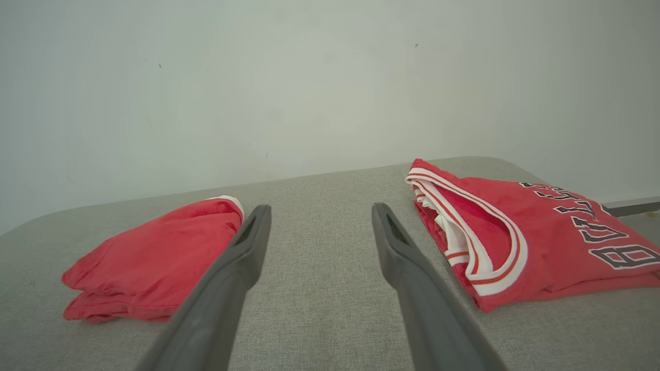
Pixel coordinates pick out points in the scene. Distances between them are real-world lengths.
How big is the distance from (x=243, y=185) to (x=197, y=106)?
0.282m

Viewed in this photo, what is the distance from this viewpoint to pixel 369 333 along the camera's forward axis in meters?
0.204

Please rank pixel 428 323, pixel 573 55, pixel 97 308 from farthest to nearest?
pixel 573 55 → pixel 97 308 → pixel 428 323

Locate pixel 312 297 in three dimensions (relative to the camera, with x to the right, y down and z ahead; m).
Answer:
(-0.016, 0.088, 0.237)

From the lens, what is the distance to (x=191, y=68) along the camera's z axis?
57.4cm

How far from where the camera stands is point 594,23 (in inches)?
20.22

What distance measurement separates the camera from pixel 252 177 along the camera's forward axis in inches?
27.46

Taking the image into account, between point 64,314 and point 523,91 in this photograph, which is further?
point 523,91

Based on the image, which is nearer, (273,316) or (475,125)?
(273,316)

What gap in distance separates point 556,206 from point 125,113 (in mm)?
863

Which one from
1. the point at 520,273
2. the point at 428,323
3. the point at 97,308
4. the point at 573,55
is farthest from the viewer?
the point at 573,55

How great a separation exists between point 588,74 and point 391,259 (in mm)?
828

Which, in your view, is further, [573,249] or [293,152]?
[293,152]

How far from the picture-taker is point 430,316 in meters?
0.066

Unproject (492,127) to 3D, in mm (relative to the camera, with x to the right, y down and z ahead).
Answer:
(411, -196, 628)

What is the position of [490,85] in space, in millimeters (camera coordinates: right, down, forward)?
(379, -282, 584)

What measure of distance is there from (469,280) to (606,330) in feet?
0.366

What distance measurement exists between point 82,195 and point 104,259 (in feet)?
2.236

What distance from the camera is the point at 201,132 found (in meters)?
0.640

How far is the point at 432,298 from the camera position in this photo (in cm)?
7.0

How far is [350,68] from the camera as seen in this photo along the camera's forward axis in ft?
1.885

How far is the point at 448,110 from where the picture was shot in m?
0.613

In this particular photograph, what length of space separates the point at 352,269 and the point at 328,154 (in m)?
0.456
